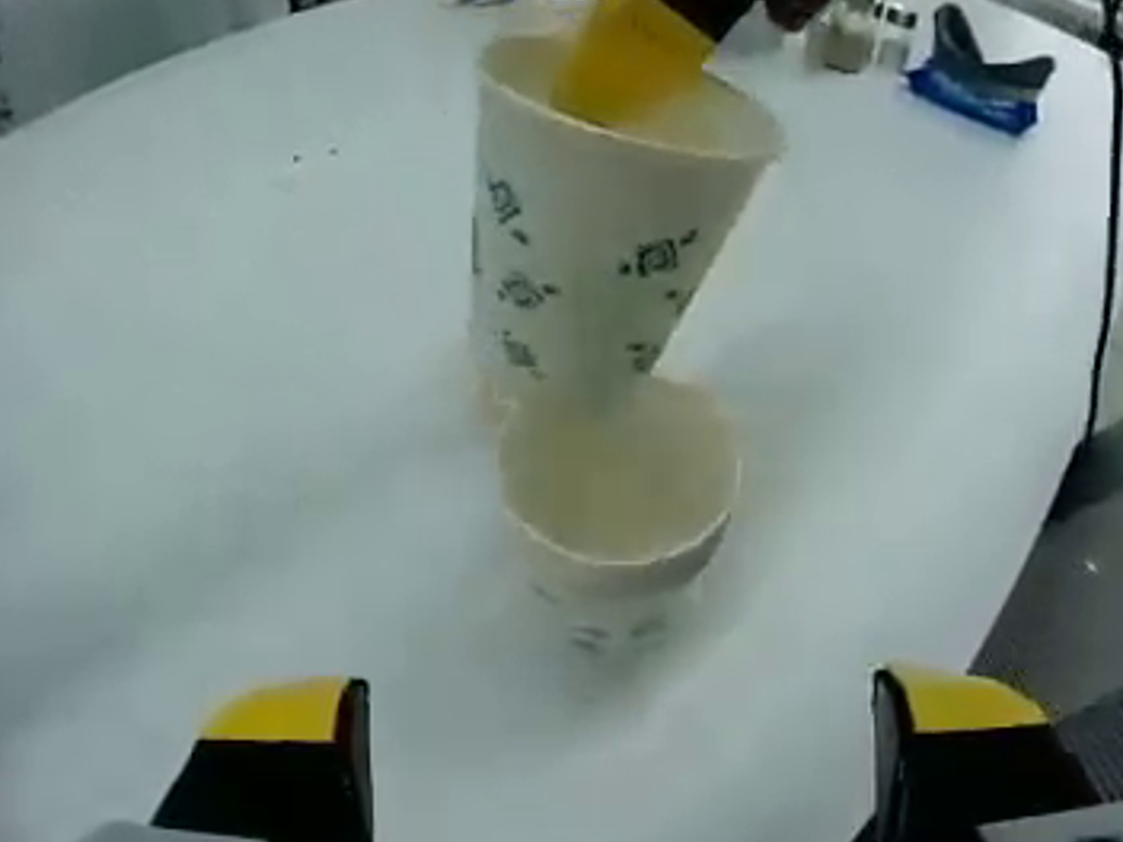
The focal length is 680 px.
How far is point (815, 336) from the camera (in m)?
0.396
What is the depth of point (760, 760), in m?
0.222
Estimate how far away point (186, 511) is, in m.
0.282
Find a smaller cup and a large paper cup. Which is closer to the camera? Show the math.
Smaller cup: pixel (617, 499), depth ~ 18.9 cm
Large paper cup: pixel (604, 228), depth ~ 13.9 cm
Depths: 13.9 < 18.9
Closer to the camera: large paper cup
